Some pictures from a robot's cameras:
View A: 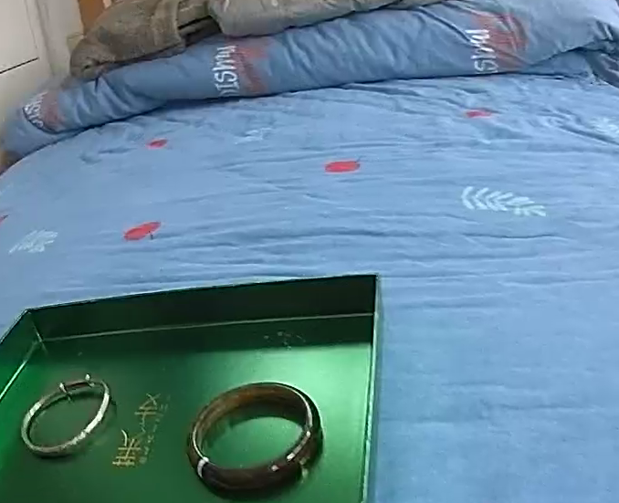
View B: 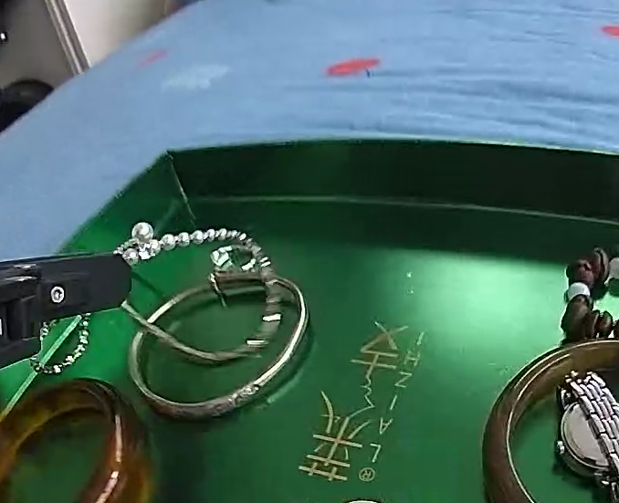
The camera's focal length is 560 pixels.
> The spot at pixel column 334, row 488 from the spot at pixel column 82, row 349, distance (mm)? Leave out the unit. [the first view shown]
255
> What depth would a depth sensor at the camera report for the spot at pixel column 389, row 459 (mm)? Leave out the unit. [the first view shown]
275
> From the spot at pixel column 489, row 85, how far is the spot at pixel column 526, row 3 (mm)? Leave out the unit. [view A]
252
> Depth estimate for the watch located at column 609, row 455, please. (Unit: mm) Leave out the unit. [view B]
120
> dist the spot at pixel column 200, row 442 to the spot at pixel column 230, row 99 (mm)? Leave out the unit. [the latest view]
335
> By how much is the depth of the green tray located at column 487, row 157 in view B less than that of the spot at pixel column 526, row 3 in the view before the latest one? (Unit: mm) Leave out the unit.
873
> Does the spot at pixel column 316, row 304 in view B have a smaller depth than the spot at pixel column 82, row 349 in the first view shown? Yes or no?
Yes.
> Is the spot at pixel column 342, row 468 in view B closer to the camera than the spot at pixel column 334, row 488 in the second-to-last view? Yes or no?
Yes.
